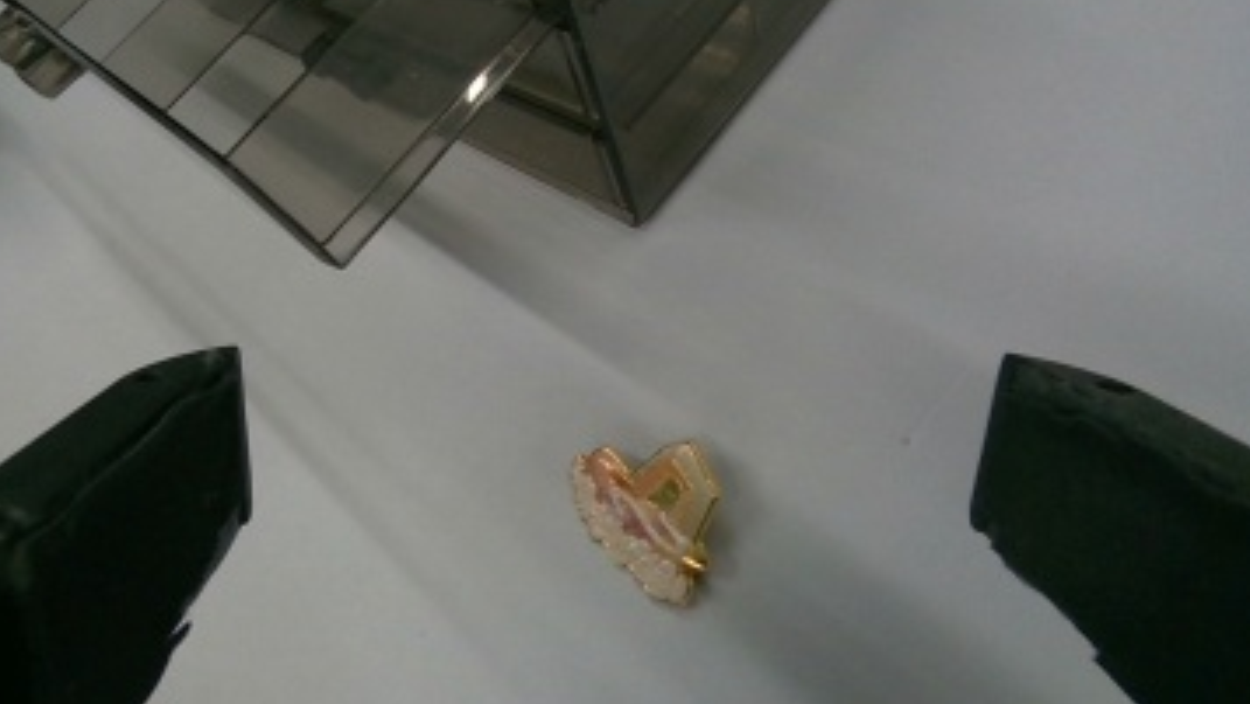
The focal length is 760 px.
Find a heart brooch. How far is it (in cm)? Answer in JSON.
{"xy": [646, 516], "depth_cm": 16.2}
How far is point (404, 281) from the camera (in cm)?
22.4
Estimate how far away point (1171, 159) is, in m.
0.171
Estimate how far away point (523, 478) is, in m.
0.182
